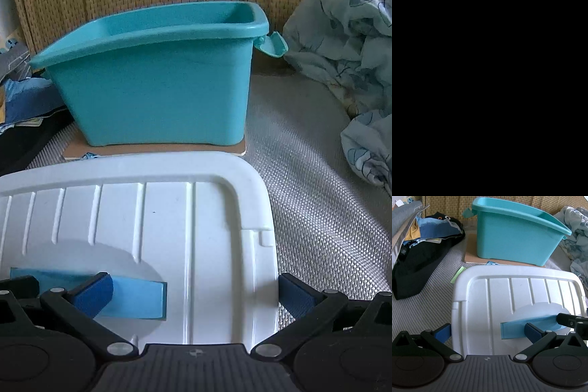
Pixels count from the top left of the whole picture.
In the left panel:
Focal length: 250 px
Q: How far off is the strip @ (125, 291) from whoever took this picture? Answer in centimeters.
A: 12.6 cm
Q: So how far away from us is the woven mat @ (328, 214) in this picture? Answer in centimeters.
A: 22.1 cm
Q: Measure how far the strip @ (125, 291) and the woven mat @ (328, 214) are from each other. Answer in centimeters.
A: 19.6 cm
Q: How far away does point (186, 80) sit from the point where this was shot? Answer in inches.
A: 8.8 in
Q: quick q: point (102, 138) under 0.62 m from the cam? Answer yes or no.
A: Yes
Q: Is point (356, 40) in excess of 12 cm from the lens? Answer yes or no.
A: Yes
